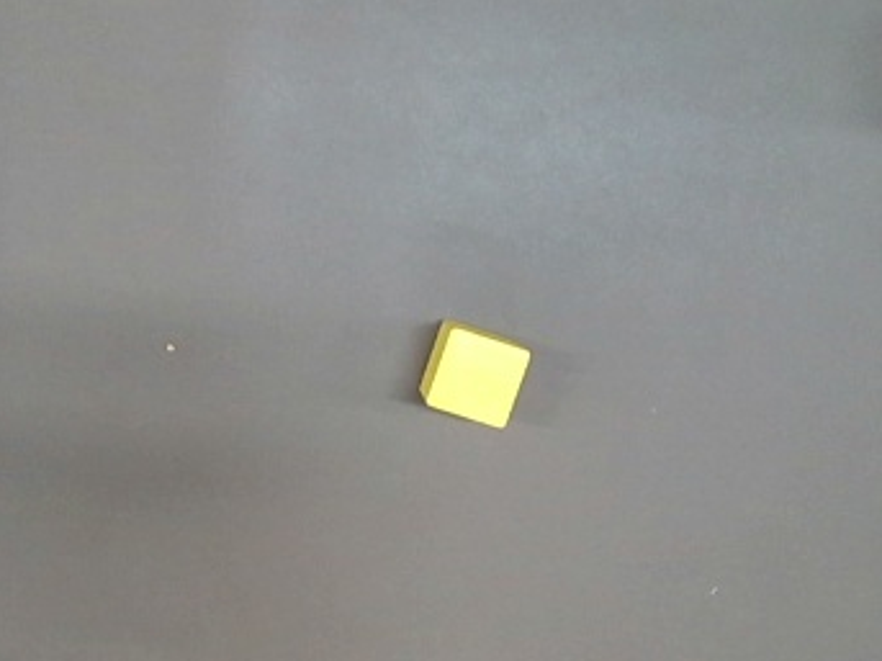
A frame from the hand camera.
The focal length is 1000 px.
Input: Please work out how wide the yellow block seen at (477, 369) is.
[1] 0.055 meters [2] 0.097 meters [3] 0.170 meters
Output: [1]
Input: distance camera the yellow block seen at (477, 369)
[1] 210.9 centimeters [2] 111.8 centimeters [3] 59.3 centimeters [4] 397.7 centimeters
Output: [3]
